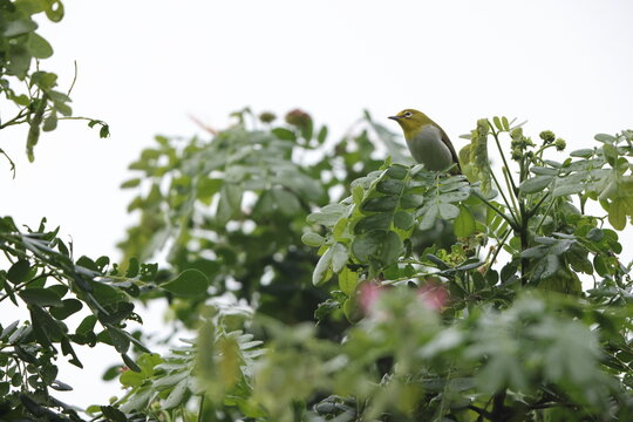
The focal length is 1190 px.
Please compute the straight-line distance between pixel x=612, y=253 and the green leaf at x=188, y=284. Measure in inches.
Somewhere around 14 inches.
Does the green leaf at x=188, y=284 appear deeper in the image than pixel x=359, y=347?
Yes.
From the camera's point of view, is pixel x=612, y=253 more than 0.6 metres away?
Yes.
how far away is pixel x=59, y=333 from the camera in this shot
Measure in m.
It's 0.93 metres away.
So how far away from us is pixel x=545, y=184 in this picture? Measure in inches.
Estimated at 38 inches.
